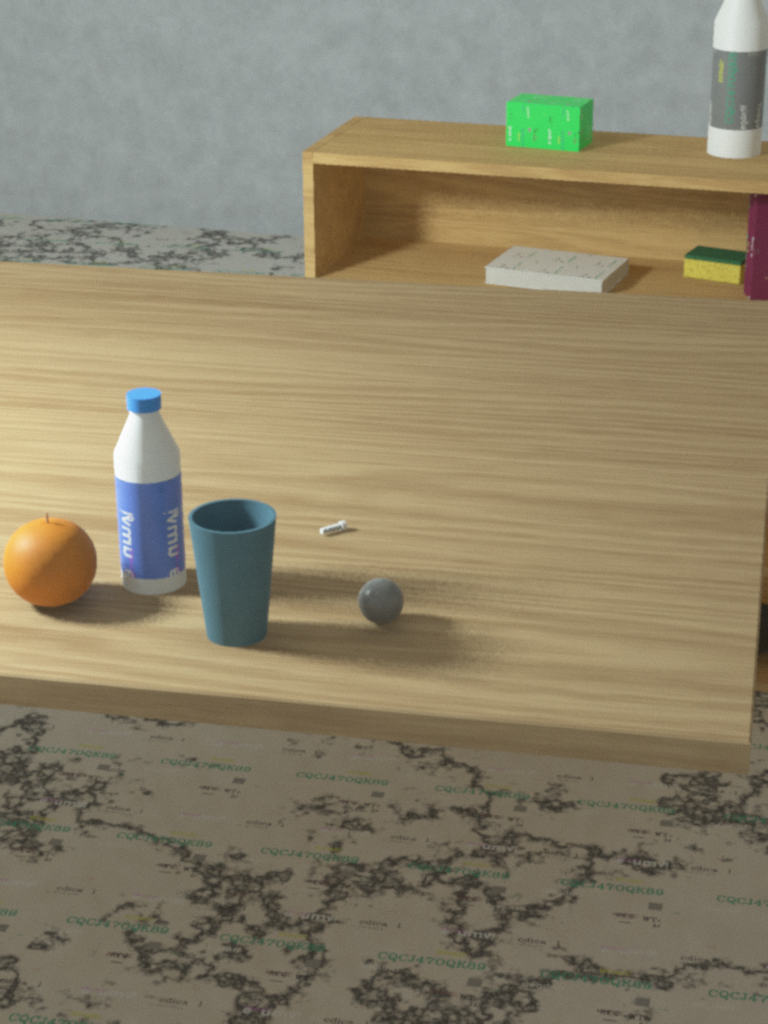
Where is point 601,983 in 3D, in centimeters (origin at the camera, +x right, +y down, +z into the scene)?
(25.6, 55.5, 238.1)

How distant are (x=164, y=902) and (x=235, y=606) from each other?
3.139 feet

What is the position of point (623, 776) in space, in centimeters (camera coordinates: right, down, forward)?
(33.3, 36.8, 281.5)

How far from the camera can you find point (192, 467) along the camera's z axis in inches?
82.00

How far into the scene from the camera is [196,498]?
200.7 cm

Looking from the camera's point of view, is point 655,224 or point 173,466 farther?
point 655,224

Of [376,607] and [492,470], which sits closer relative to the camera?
[376,607]

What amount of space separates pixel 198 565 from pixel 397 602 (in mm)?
174

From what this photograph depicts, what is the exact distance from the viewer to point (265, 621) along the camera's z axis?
1.717 m

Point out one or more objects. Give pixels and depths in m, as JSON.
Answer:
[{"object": "cup", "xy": [234, 568], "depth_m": 1.672}, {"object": "ball", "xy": [381, 601], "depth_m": 1.724}]

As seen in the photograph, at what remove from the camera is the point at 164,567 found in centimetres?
179.7

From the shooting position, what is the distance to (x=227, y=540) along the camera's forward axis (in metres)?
1.659

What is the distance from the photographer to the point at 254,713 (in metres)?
1.634

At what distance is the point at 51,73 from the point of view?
5.423 meters

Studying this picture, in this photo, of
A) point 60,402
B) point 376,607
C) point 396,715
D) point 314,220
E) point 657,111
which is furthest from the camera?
point 657,111

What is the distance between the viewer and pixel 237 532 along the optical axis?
165.8 cm

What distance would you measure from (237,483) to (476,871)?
0.789 metres

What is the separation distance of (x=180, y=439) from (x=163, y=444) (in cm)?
39.6
